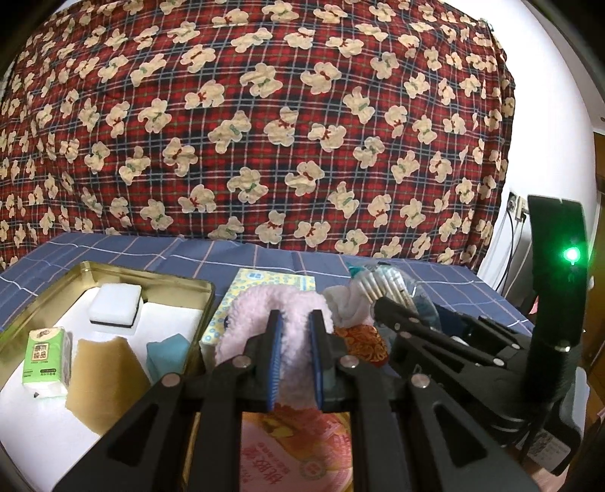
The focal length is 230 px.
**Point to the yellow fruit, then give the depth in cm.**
I can't see the yellow fruit here.

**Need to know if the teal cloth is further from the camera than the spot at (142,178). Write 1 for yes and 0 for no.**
0

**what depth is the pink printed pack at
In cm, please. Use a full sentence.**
In this image, the depth of the pink printed pack is roughly 8.7 cm.

